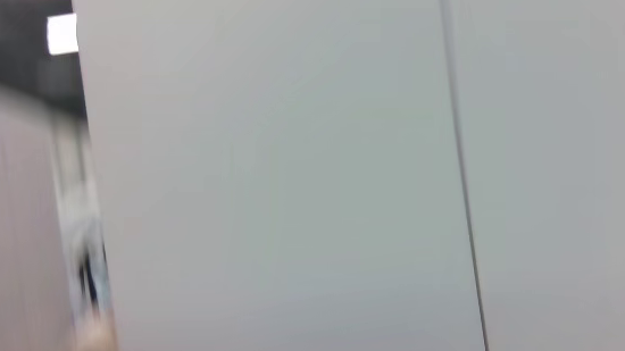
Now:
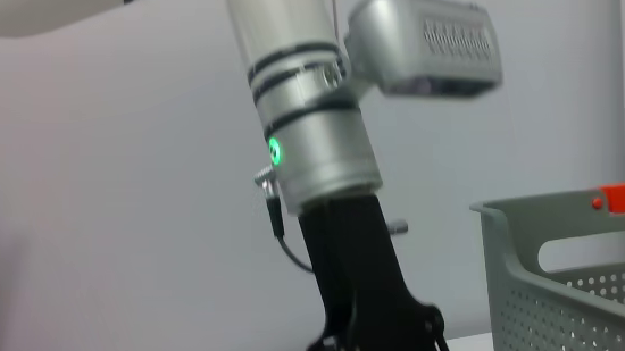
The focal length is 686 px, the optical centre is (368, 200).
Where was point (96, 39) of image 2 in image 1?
[250, 327]
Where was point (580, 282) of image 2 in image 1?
out of view
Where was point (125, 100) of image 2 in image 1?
out of view
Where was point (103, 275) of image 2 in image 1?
out of view
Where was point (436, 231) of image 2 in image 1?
out of view
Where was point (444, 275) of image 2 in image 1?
out of view
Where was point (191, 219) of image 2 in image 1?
out of view
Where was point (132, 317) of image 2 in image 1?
out of view
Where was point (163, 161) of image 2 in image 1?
out of view
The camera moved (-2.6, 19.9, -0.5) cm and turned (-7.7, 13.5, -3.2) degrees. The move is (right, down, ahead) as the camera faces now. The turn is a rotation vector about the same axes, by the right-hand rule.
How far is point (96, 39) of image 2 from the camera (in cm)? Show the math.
Same point in image 1: (250, 327)
Lens distortion: small
Without the rotation = (250, 327) rotated by (7.7, -13.5, 3.2) degrees = (71, 227)
Shift in y = 227 - 39 = 188 px
Pixels from centre = 227 - 200 = 27 px
Depth = (focal length * move down - pixels from centre * move ahead) / shift = (686 * 19.9 - 27 * (-0.5)) / 188 = (13651.4 - (-13.5)) / 188 = 13664.9 / 188 = 72.7 cm
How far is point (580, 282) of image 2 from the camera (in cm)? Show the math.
Same point in image 1: out of view, so can't triangulate
Estimated depth ~ 57.3 cm
